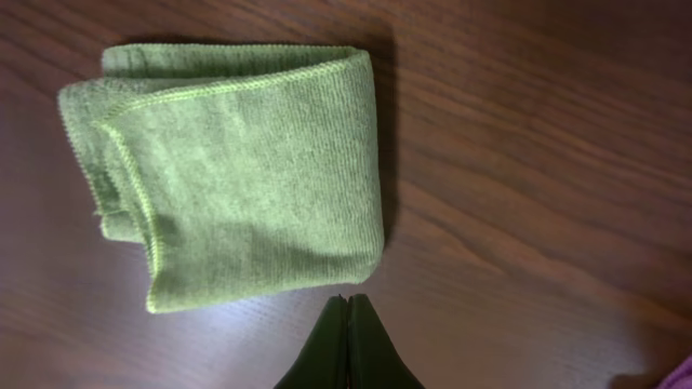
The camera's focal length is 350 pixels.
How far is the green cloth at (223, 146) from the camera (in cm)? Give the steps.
Actual size ~ 13.2 cm
Opposite edges: (209, 45), (245, 297)
Size in the image = sqrt((245 - 209)**2 + (297 - 45)**2) = 255 px
Distance from the camera = focal length * actual size / size in the image = 350 * 13.2 / 255 = 18.1 cm
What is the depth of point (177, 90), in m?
0.160
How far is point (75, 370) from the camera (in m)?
0.270
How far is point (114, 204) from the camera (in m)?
0.197
